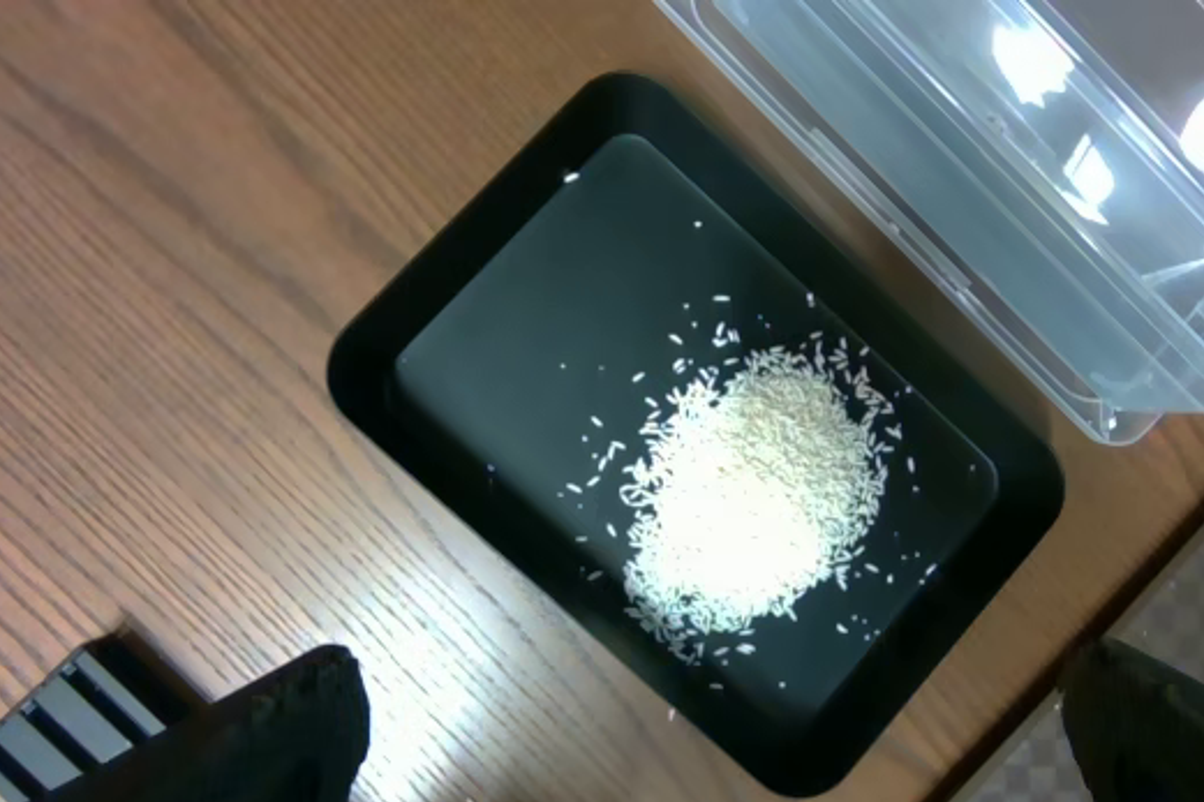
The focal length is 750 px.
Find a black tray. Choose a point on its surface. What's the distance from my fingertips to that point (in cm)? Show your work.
Where the fingertips would meet: at (702, 683), depth ≈ 9.5 cm
Black tray: at (625, 227), depth ≈ 34.8 cm
Forward = object depth - fingertip depth = 34.8 - 9.5 = 25.3 cm
Right of the fingertips ≈ -3.9 cm
Down from the fingertips ≈ -12.2 cm
Total distance = √(forward² + right² + down²) = √(25.3² + (-3.9)² + (-12.2)²) = 28.4 cm
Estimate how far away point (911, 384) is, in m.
0.36
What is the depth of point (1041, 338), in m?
0.36
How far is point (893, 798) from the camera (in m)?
0.35
